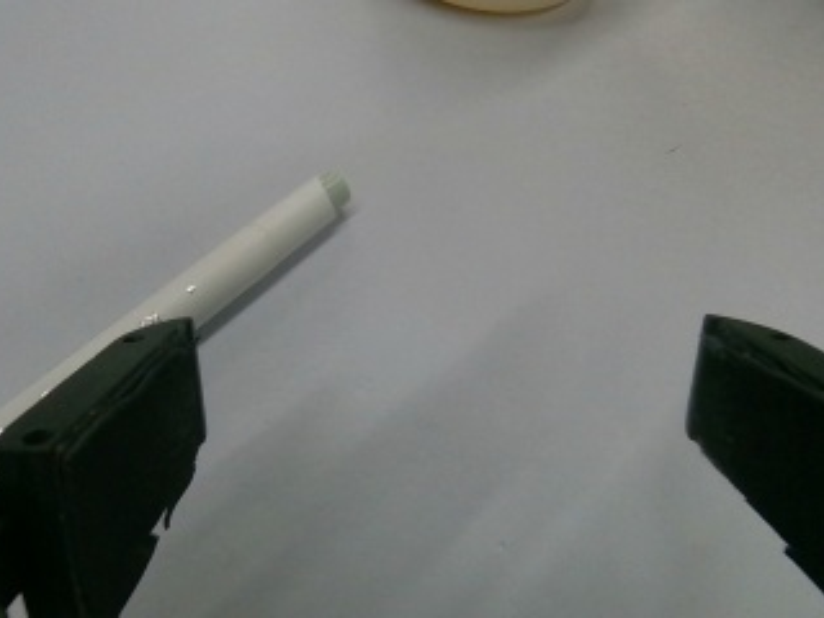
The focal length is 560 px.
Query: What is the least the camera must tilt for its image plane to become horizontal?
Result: approximately 31°
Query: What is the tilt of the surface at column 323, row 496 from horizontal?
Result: approximately 0°
